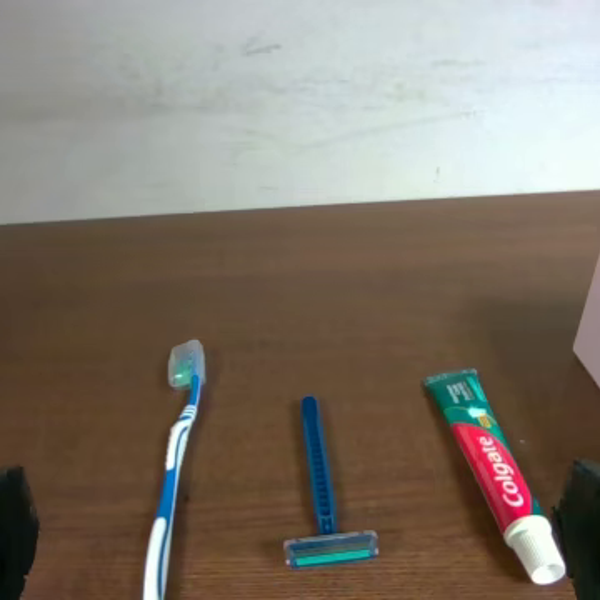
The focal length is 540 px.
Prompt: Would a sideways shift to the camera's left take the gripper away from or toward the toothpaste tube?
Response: Away from.

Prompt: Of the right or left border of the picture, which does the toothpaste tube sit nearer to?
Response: Right.

